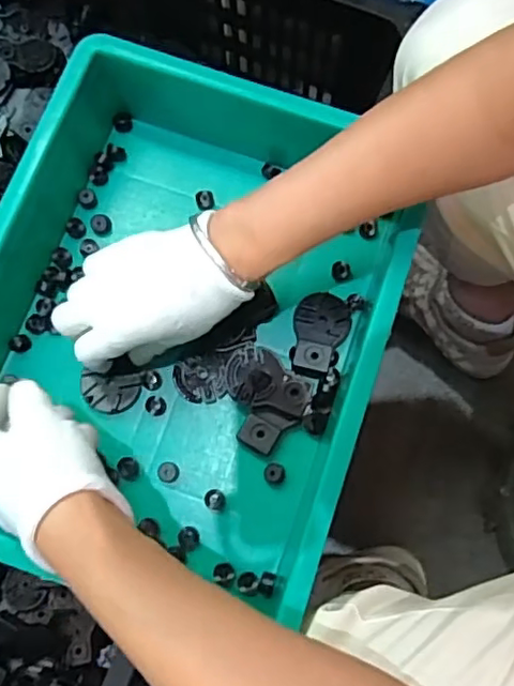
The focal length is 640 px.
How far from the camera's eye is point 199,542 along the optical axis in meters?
0.44

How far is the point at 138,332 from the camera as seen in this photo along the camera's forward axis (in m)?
0.39

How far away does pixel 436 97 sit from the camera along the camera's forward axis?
33.7cm

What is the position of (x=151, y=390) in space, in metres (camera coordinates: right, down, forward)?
(-0.075, 0.032, 0.463)

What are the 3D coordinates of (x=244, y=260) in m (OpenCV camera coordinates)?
(-0.006, -0.050, 0.376)

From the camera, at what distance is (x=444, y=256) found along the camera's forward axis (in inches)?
22.87

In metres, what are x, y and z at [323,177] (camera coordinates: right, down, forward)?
(0.039, -0.095, 0.355)

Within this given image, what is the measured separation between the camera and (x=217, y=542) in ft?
1.45

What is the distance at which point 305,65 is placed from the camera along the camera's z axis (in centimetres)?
62.5

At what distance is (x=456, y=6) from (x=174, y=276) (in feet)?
0.82

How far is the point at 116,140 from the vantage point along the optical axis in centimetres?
50.7

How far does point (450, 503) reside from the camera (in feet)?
2.44

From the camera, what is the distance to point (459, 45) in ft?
1.28

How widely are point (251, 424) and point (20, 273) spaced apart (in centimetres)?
20.2

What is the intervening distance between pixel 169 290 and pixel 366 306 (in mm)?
158

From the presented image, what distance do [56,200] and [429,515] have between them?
53.4cm

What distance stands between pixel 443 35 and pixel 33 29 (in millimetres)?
456
